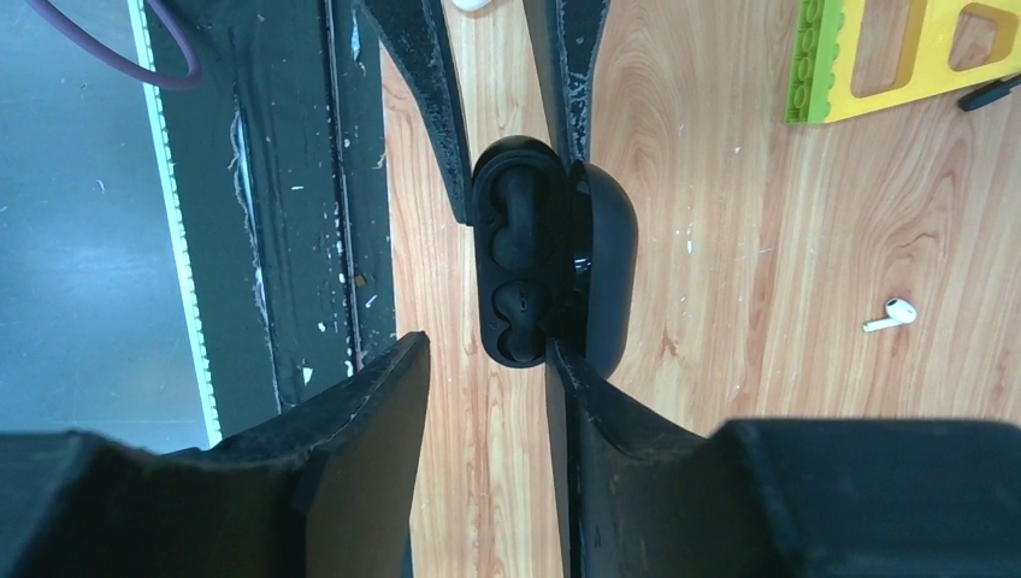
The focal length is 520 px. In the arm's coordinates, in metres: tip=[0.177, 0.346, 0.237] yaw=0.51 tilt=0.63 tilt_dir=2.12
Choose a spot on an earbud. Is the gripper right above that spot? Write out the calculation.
Earbud: pixel (902, 313)
Spot straight below the gripper: (484, 348)
Offset right in the image ≈ 0.272 m
Offset up in the image ≈ -0.055 m (as if seen from straight overhead; perspective puts the point's pixel above the landing spot)
Image right, in the arm's axes = (cos(yaw), sin(yaw)) = (cos(0.51), sin(0.51)) = (0.873, 0.488)
Image up, in the arm's axes = (-sin(yaw), cos(yaw)) = (-0.488, 0.873)
Move = offset right * image right + offset up * image up = 0.272 * (0.873, 0.488) + (-0.055) * (-0.488, 0.873) = (0.264, 0.085) m
Target = tip + move = (0.177, 0.346) + (0.264, 0.085) = (0.441, 0.431) m
Length of the move = sqrt(0.264^2 + 0.085^2) = 0.277 m
Lined up (within 0.02 m)? 0.277 >= 0.02, so no
